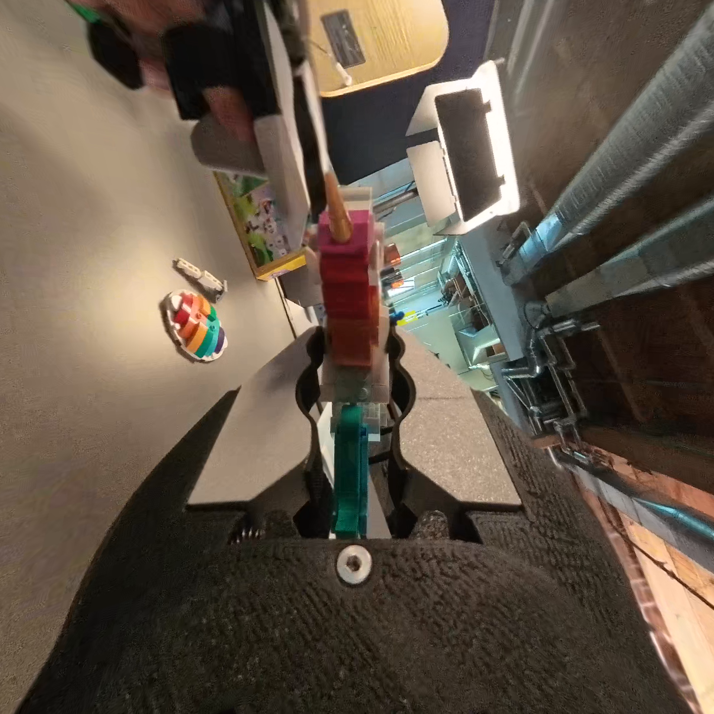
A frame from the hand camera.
The distance between the lens and the surface at (653, 474) is 3.44 meters.
Out of the surface at (478, 55) and the surface at (646, 500), the one further from the camera is the surface at (646, 500).
Of the pair the surface at (375, 44) and the surface at (543, 320), the one farther out is the surface at (543, 320).
The surface at (654, 248) appears at a camera distance of 2.18 meters.
The camera sees the surface at (640, 604) at a depth of 4.44 meters.
